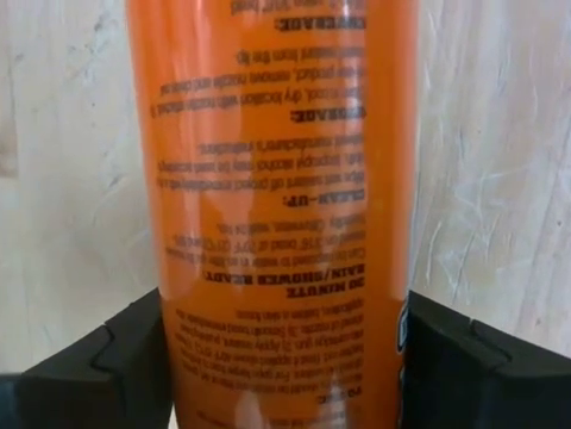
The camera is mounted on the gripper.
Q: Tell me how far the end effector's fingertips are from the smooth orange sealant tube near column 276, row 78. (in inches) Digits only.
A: 3
